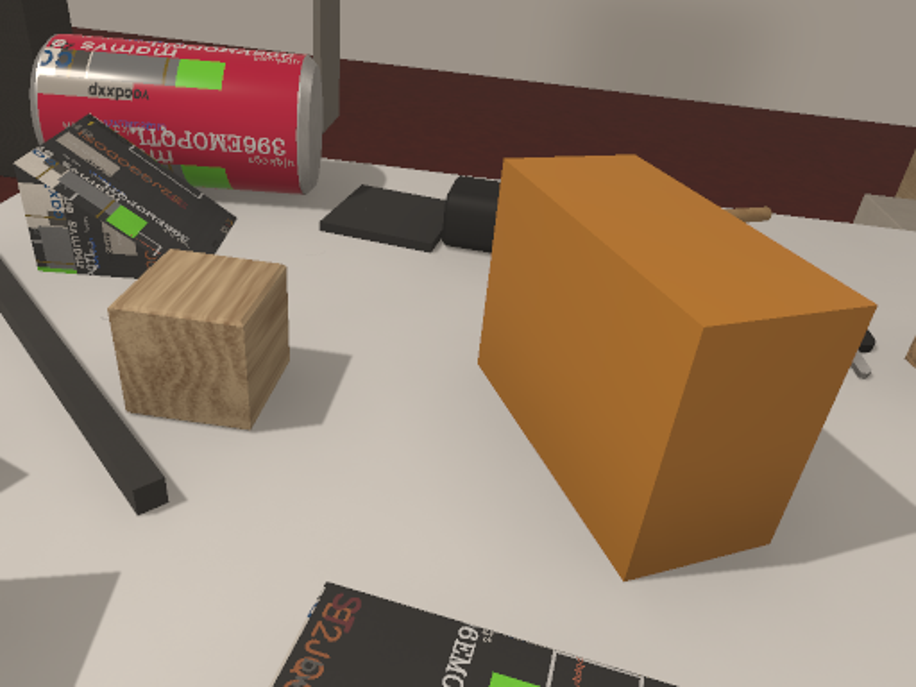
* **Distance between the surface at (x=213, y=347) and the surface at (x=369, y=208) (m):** 0.171
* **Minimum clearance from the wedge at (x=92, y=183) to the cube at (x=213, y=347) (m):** 0.047
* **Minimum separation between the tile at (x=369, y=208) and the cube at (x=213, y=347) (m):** 0.104
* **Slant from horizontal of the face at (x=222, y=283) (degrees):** 0
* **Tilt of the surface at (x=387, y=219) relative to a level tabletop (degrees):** 0
